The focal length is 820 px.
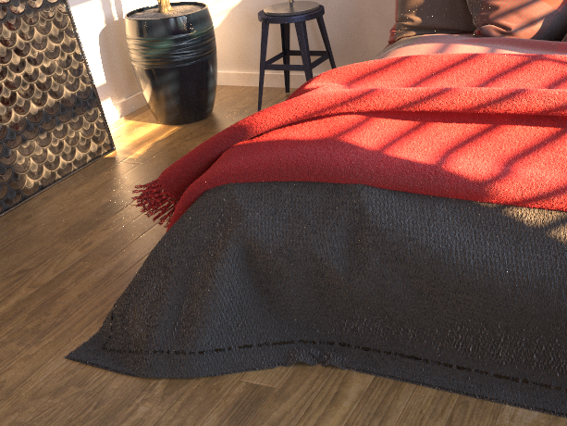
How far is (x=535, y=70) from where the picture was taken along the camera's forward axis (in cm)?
230

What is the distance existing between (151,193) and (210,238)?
0.52m

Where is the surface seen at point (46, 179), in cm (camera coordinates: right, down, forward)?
(-102, -14, 360)

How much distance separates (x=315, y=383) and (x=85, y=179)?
1917 mm

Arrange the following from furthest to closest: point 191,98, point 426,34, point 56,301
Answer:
1. point 191,98
2. point 426,34
3. point 56,301

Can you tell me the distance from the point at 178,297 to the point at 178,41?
2053 millimetres

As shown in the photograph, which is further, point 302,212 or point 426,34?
point 426,34

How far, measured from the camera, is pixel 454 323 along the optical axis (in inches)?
78.0

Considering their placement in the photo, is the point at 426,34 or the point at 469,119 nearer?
the point at 469,119

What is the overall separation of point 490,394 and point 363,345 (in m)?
0.36

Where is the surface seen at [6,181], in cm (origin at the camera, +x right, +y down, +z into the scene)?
(-113, -13, 341)

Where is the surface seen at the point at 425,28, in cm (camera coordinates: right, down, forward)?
(57, -74, 331)

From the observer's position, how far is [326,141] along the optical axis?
7.24 feet

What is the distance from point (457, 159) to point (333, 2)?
248 cm

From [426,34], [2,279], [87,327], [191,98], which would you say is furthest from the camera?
[191,98]

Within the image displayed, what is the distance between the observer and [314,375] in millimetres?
2140

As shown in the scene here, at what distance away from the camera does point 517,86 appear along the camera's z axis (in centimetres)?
227

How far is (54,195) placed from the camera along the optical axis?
352cm

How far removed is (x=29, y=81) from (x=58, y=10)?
14.9 inches

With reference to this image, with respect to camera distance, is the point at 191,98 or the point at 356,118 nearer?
the point at 356,118

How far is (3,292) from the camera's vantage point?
9.09 feet

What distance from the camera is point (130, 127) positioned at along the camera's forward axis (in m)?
4.27

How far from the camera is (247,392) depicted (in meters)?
2.11
